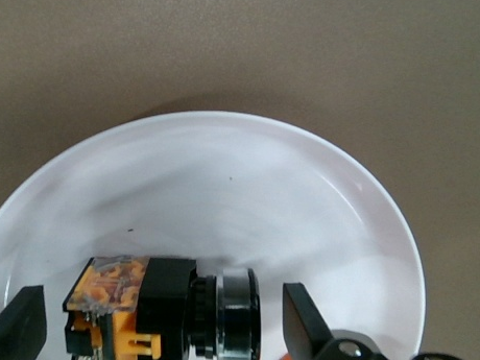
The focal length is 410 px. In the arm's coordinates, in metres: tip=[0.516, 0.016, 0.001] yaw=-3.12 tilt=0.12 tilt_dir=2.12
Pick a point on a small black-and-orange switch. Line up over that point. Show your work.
Small black-and-orange switch: at (157, 314)
Spot straight below the gripper: (163, 291)
Offset right in the image ≈ -0.002 m
Offset up in the image ≈ 0.009 m (measured parallel to the ground, though from here the point appears below the landing spot)
Image right, in the arm's axes = (cos(yaw), sin(yaw)) = (cos(-3.12), sin(-3.12)) = (-1.000, -0.022)
Image up, in the arm's axes = (-sin(yaw), cos(yaw)) = (0.022, -1.000)
Move = offset right × image right + offset up × image up = -0.002 × (-1.000, -0.022) + 0.009 × (0.022, -1.000) = (0.002, -0.009) m
Goal = tip + move = (0.516, 0.016) + (0.002, -0.009) = (0.518, 0.007) m
Distance to move = √(0.002² + (-0.009)²) = 0.009 m
Lined up before the move (within 0.02 m)? 0.009 < 0.02, so yes
